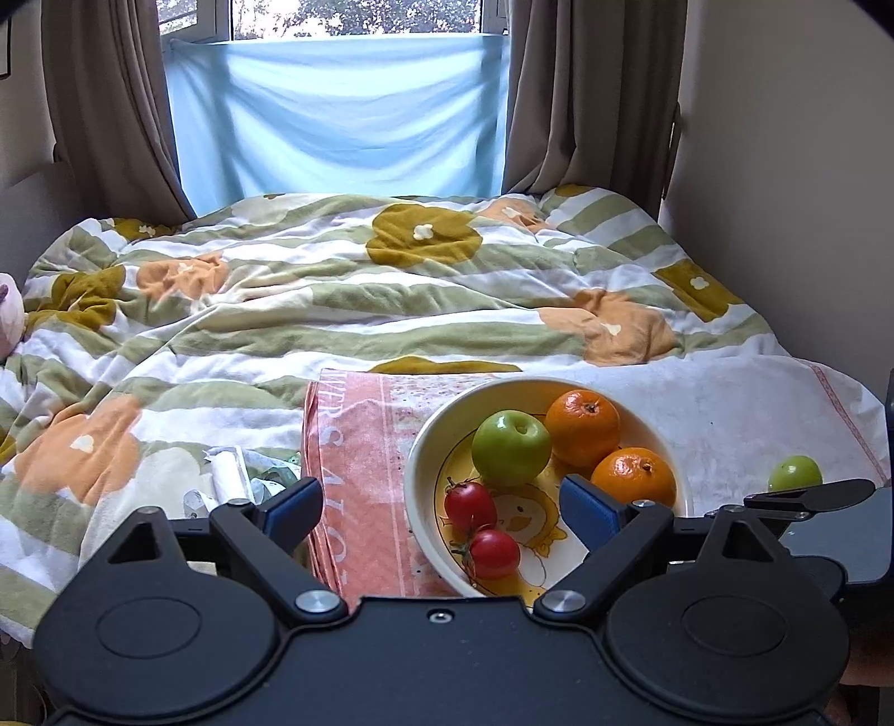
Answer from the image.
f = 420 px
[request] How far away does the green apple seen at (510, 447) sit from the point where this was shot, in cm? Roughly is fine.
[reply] 26
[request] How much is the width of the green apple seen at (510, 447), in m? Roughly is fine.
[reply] 0.05
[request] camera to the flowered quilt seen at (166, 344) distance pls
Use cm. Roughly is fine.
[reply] 69
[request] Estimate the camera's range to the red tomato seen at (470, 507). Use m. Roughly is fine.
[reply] 0.25
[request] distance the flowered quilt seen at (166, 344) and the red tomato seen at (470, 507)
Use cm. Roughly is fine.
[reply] 73
